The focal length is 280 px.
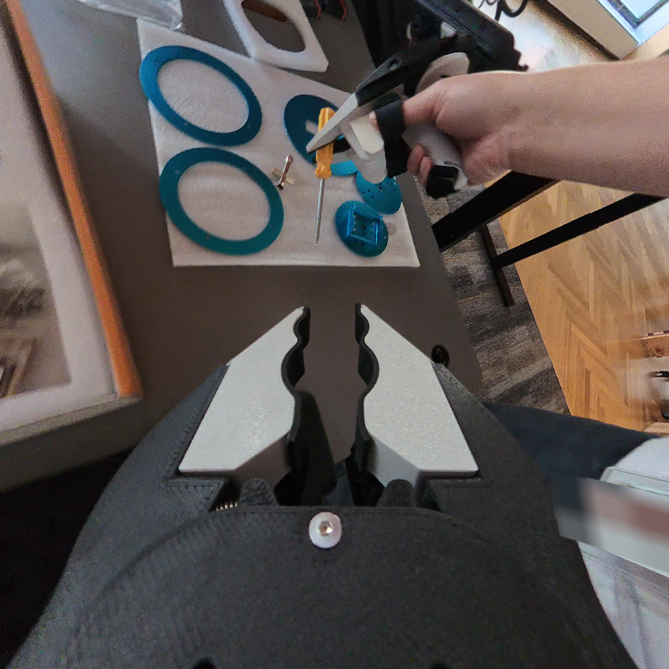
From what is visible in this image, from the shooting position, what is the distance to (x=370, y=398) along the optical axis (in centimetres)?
8.2

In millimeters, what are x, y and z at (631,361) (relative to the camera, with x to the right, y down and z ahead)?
(2631, 236, 2483)

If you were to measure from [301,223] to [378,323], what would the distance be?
251mm

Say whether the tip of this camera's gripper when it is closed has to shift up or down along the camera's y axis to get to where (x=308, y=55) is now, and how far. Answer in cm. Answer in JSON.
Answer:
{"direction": "up", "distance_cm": 36.5}

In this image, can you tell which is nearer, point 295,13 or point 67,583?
point 67,583

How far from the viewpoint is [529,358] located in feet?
5.74

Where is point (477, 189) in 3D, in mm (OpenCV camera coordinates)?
(968, -977, 1895)

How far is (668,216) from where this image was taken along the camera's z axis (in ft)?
13.26

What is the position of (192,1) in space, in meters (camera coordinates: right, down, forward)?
(-0.166, -0.388, 0.328)

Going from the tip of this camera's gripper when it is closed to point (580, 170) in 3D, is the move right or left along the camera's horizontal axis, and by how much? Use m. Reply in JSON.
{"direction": "right", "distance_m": 0.189}

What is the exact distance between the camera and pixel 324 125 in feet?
0.89

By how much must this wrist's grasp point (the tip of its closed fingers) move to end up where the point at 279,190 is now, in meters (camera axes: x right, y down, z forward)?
(-0.063, -0.152, 0.170)

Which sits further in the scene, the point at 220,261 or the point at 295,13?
the point at 295,13

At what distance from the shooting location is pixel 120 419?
0.21 m

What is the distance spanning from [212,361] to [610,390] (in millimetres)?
2983

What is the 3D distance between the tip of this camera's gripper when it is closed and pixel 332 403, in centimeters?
17.0

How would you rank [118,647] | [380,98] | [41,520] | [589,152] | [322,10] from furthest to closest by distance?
[322,10], [380,98], [589,152], [41,520], [118,647]

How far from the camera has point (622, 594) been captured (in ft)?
0.51

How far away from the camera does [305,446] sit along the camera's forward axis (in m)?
0.26

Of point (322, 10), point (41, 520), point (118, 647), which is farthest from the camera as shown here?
point (322, 10)

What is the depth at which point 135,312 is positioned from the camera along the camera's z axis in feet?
0.77

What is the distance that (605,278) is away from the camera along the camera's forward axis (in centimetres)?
258.5

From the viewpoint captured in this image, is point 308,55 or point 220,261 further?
point 308,55

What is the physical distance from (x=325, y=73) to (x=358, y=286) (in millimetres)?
328

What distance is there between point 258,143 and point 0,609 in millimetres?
421

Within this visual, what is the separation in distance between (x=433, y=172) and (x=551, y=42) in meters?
5.22

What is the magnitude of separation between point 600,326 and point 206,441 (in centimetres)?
317.6
